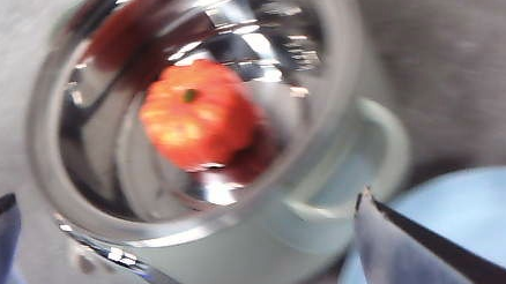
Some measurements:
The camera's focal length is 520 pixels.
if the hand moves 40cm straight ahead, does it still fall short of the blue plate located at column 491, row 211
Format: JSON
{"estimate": false}
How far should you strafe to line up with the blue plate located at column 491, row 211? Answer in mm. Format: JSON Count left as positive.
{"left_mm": -190}
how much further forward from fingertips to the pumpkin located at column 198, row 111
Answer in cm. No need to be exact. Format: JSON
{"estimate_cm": 21}
